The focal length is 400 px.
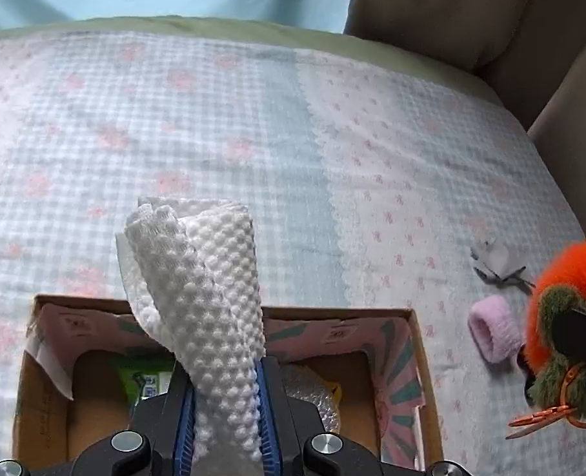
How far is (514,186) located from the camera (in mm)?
640

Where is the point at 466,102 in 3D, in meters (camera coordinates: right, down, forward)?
(0.370, -0.283, 0.744)

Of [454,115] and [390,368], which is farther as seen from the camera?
[454,115]

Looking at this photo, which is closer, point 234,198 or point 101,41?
point 234,198

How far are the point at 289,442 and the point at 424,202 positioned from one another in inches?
20.65

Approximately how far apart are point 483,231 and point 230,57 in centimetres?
49.1

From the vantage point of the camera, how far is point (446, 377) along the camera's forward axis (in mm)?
419

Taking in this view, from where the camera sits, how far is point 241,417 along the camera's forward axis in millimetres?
86

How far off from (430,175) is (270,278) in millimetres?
317

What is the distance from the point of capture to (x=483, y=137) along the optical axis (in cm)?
69.1

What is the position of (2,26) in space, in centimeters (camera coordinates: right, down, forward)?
(-74.4, -60.1, 75.0)

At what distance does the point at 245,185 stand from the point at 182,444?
43.1 cm

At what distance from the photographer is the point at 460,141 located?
0.659 meters

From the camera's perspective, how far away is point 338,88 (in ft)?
2.114

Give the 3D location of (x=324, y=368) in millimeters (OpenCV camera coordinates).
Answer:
(34, 129, 382)

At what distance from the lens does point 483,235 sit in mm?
550

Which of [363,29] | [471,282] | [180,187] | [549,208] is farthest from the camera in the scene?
[363,29]

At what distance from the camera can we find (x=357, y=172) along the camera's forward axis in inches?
21.50

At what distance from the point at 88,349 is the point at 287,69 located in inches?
21.17

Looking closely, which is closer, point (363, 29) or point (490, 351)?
point (490, 351)

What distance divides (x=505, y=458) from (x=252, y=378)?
453 mm

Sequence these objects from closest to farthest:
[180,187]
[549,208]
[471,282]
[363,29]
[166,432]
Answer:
[166,432], [180,187], [471,282], [549,208], [363,29]

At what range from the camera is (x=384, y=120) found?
627mm
